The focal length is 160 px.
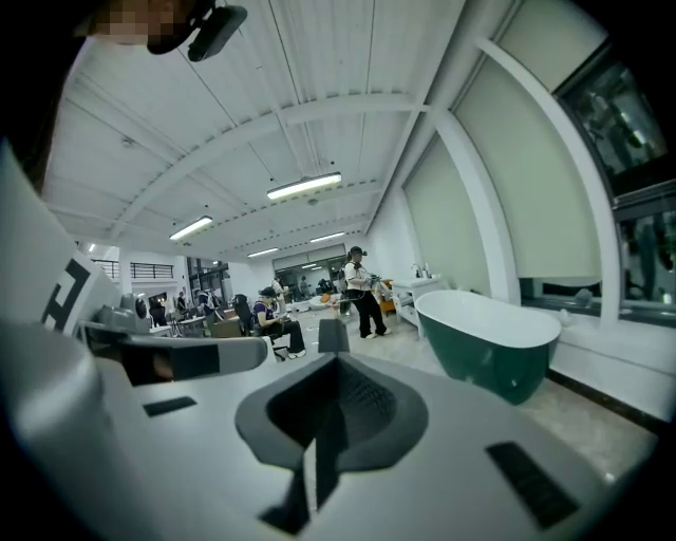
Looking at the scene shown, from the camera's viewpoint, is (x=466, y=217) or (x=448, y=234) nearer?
(x=466, y=217)

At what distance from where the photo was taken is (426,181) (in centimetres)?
203.7

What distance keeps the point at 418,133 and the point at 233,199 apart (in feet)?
10.355

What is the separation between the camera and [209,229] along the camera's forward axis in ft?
10.379

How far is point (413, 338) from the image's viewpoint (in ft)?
6.655

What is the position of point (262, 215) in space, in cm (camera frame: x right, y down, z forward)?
(-175.5, -131.8, 332.2)

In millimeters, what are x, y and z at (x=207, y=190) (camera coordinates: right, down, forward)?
(-2155, -1342, 1996)

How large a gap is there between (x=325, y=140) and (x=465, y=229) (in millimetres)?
2114

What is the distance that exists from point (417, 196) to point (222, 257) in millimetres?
5311

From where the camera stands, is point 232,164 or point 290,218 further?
point 290,218

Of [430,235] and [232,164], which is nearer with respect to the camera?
[232,164]

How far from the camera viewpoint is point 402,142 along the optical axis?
1.794 meters

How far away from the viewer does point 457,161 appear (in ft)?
3.885

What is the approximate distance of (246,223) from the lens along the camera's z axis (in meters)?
3.494

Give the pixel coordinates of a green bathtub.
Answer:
(492, 339)

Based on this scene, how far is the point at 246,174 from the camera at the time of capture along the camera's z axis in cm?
201.1

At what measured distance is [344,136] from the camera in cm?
178.9

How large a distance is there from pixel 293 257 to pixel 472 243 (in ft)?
14.192
